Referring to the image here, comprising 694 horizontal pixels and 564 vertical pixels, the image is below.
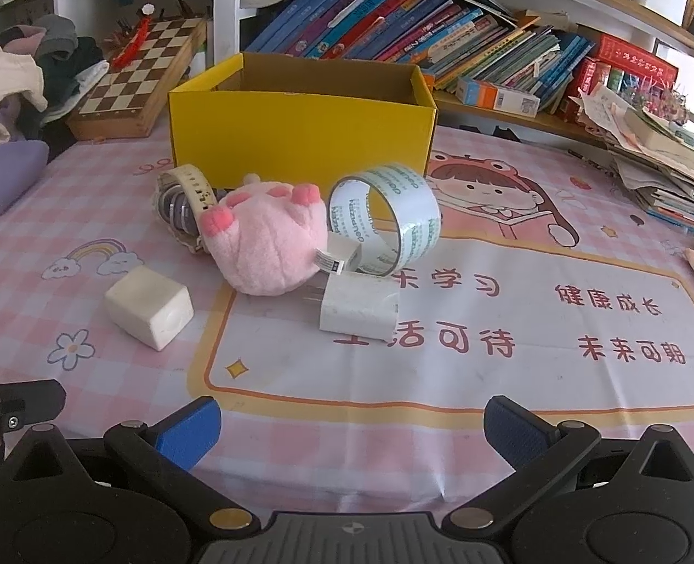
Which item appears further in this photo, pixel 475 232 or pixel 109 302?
pixel 475 232

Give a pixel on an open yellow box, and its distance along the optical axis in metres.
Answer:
[304, 130], 0.333 metres

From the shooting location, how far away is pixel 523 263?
1.186 ft

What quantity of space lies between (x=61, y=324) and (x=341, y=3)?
649 mm

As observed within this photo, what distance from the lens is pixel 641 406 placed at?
9.59 inches

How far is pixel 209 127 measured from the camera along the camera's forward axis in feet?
1.10

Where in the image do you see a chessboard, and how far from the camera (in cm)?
(145, 80), 51.6 cm

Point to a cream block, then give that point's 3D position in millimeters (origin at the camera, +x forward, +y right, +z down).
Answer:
(149,308), at (241, -127, 16)

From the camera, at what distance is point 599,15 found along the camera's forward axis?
2.139 ft

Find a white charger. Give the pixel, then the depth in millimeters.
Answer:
[359,305], 266 millimeters

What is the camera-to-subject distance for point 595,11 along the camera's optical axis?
64.7 centimetres

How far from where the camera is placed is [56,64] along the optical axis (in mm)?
480

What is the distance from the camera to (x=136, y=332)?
247mm

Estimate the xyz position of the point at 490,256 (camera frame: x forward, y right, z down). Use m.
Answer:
(0.366, 0.133, -0.025)

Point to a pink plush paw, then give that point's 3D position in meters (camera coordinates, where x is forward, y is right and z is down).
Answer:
(268, 245), at (0.255, -0.049, -0.023)

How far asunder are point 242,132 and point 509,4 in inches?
27.58

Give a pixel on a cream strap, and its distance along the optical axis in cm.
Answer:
[186, 201], 30.2 cm

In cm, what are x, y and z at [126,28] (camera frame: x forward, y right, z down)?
(70.0, -50.1, -58.5)

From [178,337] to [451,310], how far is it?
200 mm

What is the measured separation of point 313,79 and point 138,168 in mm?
250

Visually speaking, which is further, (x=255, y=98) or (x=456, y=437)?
(x=255, y=98)

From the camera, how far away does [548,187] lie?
0.51 m

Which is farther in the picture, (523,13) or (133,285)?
(523,13)
